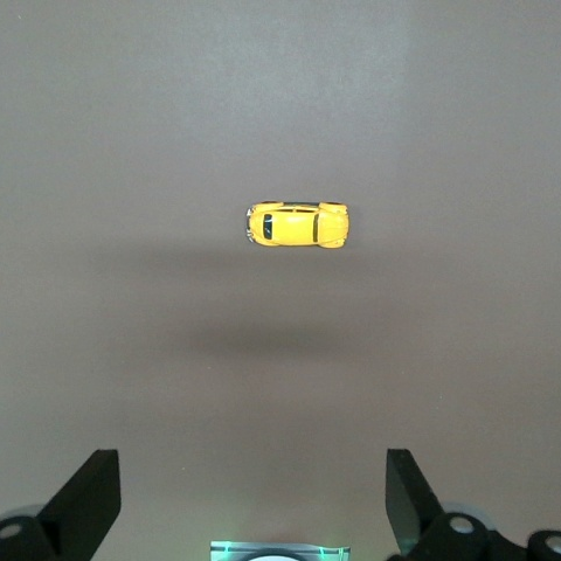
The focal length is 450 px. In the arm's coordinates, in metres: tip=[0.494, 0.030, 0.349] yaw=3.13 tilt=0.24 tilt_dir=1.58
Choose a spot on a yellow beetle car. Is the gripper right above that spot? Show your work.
Yellow beetle car: pixel (275, 222)
Spot straight below the gripper: (270, 244)
Gap right in the picture: about 0.005 m
Gap up in the picture: about 0.024 m
Picture right, in the arm's axes = (cos(yaw), sin(yaw)) = (cos(3.13), sin(3.13)) = (-1.000, 0.012)
Picture up, in the arm's axes = (-sin(yaw), cos(yaw)) = (-0.012, -1.000)
Move = gap right * picture right + gap up * picture up = 0.005 * (-1.000, 0.012) + 0.024 * (-0.012, -1.000) = (-0.005, -0.024) m
New position = tip + move = (0.494, 0.030) + (-0.005, -0.024) = (0.489, 0.006) m
Distance to move = sqrt((-0.005)^2 + (-0.024)^2) = 0.025 m
Lined up (within 0.02 m)? 0.025 >= 0.02, so no
